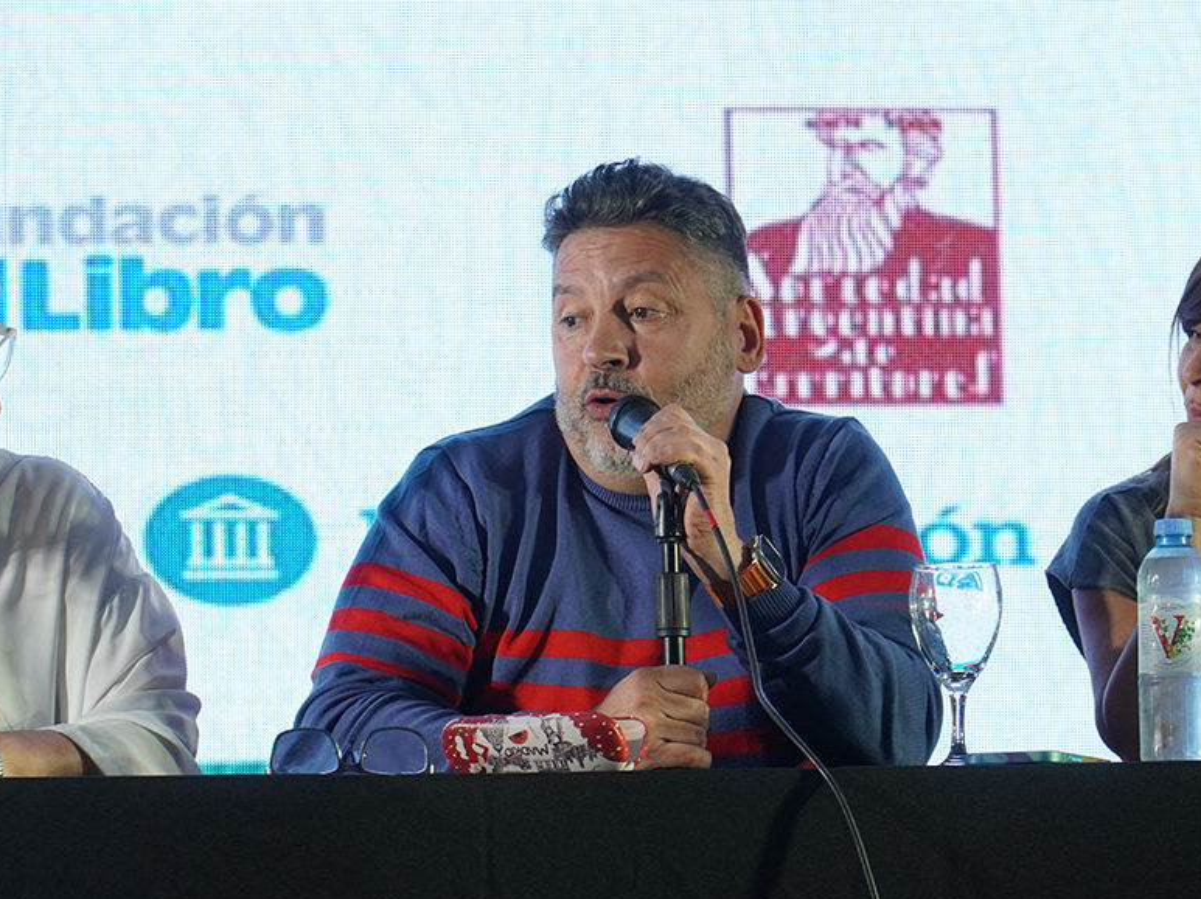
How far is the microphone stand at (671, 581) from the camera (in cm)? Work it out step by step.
Edges: (671, 481), (674, 665)
Actual size ≈ 15.6 cm
Size in the image = √((674 − 671)² + (665 − 481)²) = 184 px
Focal length ≈ 7330 px
Distance = focal length × actual size / size in the image = 7330 × 15.6 / 184 = 621.5 cm
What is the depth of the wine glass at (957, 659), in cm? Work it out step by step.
Edges: (957, 562), (957, 766)
Actual size ≈ 17.3 cm
Size in the image = 766 − 562 = 204 px
Distance = focal length × actual size / size in the image = 7330 × 17.3 / 204 = 621.6 cm
